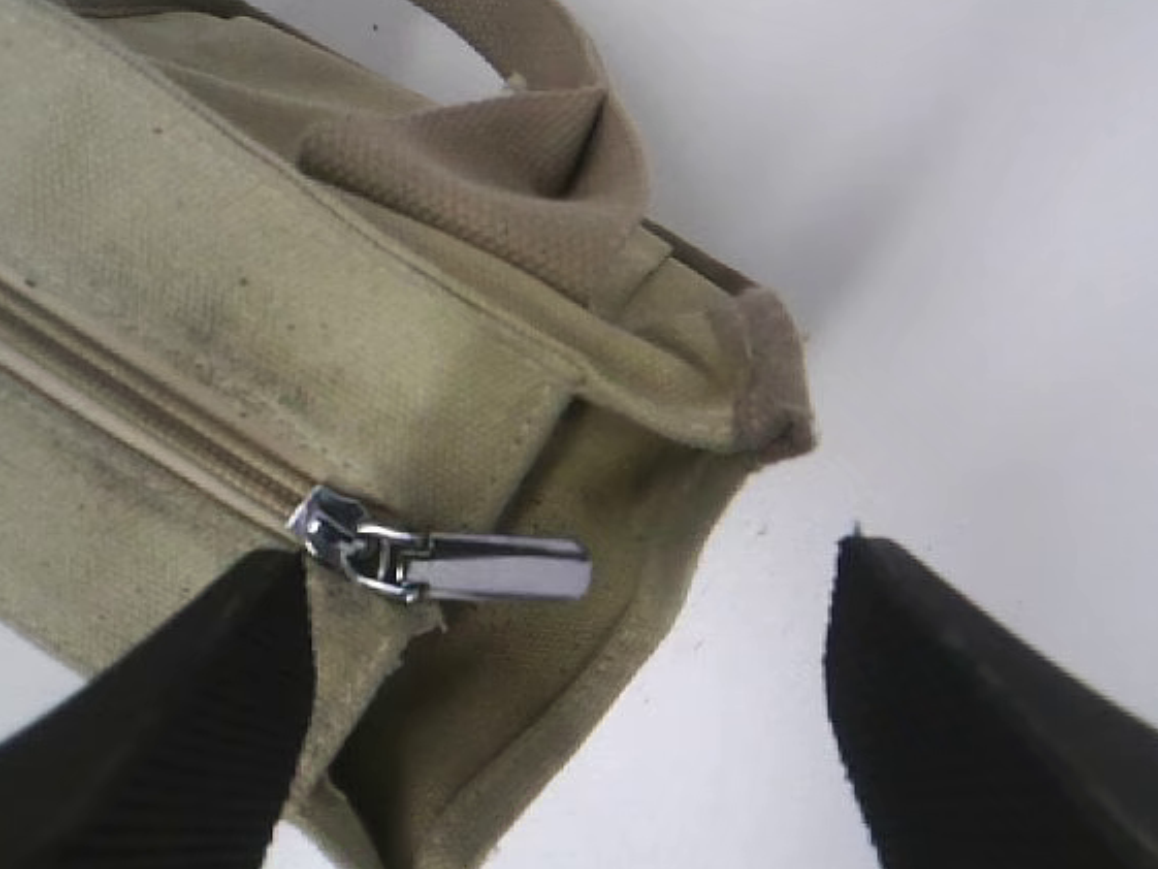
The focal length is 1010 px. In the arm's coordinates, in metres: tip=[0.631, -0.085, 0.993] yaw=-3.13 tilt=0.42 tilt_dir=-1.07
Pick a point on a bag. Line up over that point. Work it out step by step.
Bag: pixel (230, 275)
Spot straight below the gripper: (687, 463)
Gap right in the picture ≈ -0.054 m
Gap up in the picture ≈ 0.045 m
Picture right, in the arm's axes = (cos(yaw), sin(yaw)) = (cos(-3.13), sin(-3.13)) = (-1.000, -0.012)
Picture up, in the arm's axes = (-sin(yaw), cos(yaw)) = (0.012, -1.000)
Move = gap right * picture right + gap up * picture up = -0.054 * (-1.000, -0.012) + 0.045 * (0.012, -1.000) = (0.055, -0.044) m
Target = tip + move = (0.631, -0.085) + (0.055, -0.044) = (0.686, -0.129) m
Distance to move = sqrt(0.055^2 + (-0.044)^2) = 0.070 m
Lined up to begin with (within 0.02 m)? 0.070 >= 0.02, so no
